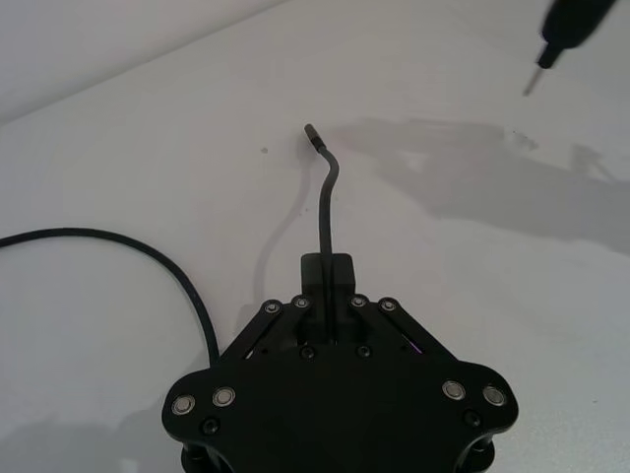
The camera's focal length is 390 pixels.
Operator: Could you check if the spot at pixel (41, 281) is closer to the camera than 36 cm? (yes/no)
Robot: yes
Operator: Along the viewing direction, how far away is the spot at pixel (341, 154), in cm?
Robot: 29.5 cm
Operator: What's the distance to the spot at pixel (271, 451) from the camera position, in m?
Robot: 0.085 m
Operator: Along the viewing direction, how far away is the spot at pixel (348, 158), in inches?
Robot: 11.5 in
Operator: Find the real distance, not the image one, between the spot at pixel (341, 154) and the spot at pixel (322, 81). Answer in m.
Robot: 0.094 m
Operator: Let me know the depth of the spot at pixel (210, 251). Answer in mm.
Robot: 253 mm
